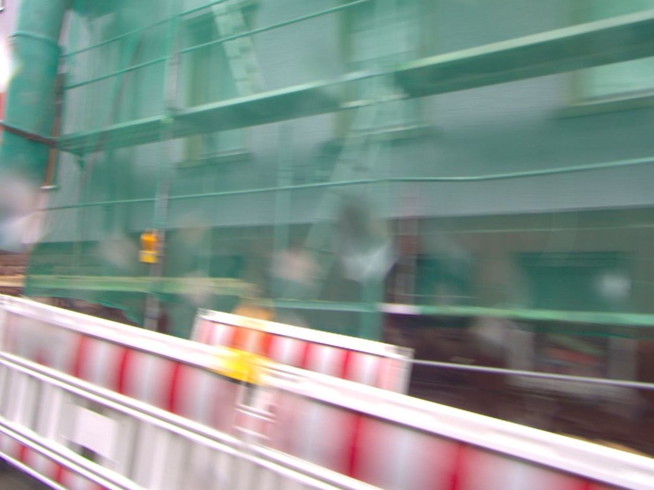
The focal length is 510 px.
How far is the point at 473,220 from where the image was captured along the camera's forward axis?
451 centimetres

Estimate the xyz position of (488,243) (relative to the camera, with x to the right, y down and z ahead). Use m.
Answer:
(1.44, -0.01, 4.60)

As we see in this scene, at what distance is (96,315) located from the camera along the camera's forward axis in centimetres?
746

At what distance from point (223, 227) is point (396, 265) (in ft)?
7.47

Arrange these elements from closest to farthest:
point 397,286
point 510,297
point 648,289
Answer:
point 648,289
point 510,297
point 397,286

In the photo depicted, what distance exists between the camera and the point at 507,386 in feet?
14.8

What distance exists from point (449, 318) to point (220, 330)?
216cm

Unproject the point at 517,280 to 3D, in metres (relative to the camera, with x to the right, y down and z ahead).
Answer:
(1.76, 0.32, 4.77)

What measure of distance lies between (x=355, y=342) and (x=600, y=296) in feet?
7.33

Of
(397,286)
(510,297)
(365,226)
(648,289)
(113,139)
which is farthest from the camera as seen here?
(113,139)

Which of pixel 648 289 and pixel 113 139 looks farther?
pixel 113 139

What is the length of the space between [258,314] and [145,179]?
223 inches

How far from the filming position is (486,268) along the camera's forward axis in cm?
464

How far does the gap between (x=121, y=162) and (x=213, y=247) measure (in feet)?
7.20

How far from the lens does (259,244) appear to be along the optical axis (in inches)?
231

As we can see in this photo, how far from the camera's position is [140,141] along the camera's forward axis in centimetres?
599

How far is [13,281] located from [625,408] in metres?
7.70

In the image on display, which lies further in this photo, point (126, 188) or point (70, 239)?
point (126, 188)

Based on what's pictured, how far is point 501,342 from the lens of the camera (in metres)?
4.57

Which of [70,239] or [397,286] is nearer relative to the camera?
[397,286]

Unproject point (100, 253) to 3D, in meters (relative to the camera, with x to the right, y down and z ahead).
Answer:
(-3.37, 0.12, 7.49)

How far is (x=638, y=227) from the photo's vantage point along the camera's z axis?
4055 millimetres

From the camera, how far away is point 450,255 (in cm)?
422
